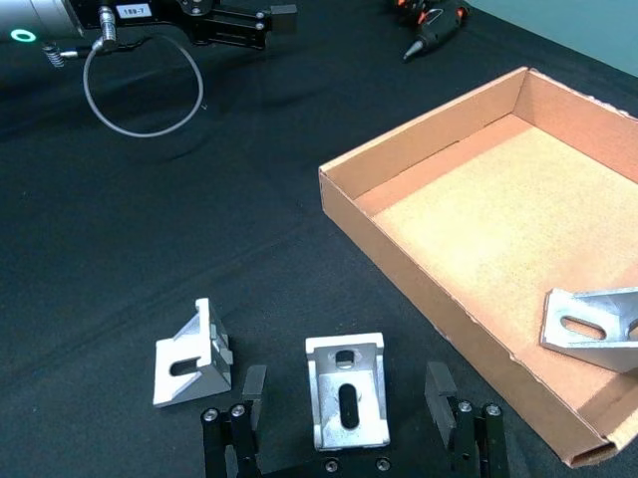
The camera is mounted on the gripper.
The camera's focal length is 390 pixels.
How wide should I open the fingers to get around the angle iron? Tell me briefly.
The real-world width of the angle iron is close to 3.4cm.

distance from camera to the angle iron? Tell me briefly.
The distance from the camera to the angle iron is 19.2cm.

